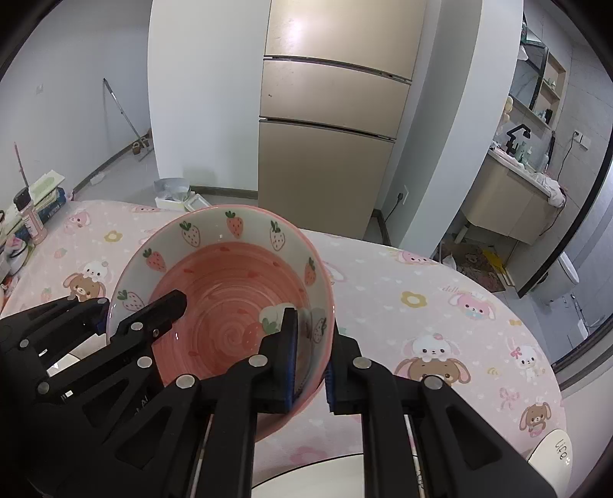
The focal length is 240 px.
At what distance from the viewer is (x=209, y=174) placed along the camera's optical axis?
1512mm

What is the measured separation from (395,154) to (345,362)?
1.494 m

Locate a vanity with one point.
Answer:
(510, 203)

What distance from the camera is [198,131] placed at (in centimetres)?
126.9

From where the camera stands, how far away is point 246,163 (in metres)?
1.439

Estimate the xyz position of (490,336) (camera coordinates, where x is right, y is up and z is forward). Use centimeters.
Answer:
(24.3, -10.6, 22.6)

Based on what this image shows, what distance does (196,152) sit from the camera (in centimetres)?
138.1

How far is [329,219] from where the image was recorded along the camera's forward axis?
42.03 inches

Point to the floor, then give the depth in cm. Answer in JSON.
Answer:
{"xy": [127, 165], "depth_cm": 189.9}

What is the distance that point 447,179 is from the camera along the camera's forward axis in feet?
3.011

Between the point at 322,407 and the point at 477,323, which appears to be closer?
the point at 322,407

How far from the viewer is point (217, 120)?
3.984 ft

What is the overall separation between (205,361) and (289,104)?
839 mm

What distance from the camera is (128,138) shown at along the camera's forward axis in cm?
208.1

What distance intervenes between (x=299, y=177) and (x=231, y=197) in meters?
0.857

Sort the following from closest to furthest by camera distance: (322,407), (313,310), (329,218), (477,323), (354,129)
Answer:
(313,310), (322,407), (477,323), (354,129), (329,218)

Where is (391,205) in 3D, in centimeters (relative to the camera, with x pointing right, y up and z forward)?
(54.6, 32.4, 140.8)

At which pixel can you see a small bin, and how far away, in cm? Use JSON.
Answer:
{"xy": [172, 189], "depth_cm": 126.7}

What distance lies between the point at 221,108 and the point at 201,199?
585 mm

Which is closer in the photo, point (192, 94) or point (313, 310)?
point (313, 310)
